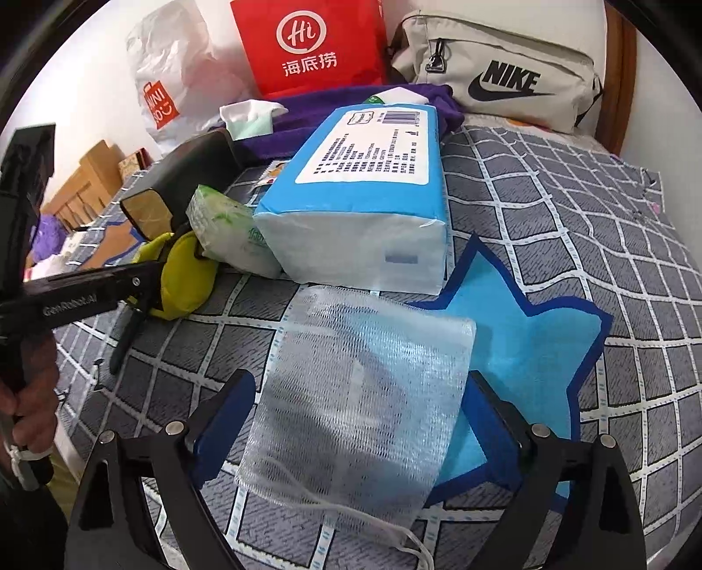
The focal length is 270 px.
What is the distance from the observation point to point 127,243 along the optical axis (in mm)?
237

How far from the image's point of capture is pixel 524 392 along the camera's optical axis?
0.323ft

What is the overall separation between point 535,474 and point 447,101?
37.3 centimetres

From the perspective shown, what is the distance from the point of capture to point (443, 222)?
100 mm

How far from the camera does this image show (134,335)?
152 millimetres

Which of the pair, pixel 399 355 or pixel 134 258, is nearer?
pixel 399 355

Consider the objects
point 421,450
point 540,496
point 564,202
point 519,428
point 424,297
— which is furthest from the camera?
point 564,202

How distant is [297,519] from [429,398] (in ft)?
0.259

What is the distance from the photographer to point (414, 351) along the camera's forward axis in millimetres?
119

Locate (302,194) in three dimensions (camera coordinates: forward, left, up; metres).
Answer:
(0.116, 0.025, 0.047)

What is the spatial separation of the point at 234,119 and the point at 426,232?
33.8 centimetres

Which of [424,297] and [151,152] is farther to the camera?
[151,152]

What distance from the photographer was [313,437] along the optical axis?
10.6 centimetres

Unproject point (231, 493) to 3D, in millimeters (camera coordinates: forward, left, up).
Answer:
(92, 59, -92)

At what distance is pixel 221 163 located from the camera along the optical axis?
0.764ft

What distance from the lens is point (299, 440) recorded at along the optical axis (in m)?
0.106

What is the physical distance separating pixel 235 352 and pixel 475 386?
119mm
